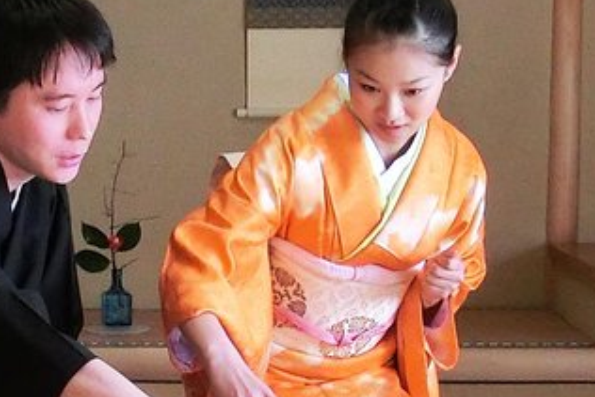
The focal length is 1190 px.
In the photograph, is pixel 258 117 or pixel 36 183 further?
pixel 258 117

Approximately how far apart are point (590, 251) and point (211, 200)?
2540mm

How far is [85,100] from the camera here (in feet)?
6.03

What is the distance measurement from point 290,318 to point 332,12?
7.92 feet

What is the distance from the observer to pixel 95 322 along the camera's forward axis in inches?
168

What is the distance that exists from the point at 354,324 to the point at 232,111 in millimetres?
2325

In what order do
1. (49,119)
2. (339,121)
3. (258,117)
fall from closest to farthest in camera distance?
(49,119), (339,121), (258,117)

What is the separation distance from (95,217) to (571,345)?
1876mm

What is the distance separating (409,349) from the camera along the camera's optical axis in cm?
251

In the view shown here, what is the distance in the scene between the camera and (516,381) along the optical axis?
12.8 ft

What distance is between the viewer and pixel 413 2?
85.7 inches

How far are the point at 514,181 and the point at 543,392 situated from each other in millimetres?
1298

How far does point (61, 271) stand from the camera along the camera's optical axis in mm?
2163

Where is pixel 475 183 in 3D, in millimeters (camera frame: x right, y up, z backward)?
(365, 31, -2512)

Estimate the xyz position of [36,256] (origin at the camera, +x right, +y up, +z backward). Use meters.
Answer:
(-0.46, -0.10, -2.10)

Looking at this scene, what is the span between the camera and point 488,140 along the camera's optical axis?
15.9 feet

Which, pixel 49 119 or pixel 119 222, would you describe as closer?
pixel 49 119

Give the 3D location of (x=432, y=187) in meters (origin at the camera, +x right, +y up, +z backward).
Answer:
(0.27, 0.02, -2.43)

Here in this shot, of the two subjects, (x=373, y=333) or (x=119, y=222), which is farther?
(x=119, y=222)

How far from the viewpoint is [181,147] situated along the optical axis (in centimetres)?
472

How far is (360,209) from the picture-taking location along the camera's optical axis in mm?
2381

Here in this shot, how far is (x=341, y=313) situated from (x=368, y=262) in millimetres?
121

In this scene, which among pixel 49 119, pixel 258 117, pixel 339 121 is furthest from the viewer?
pixel 258 117
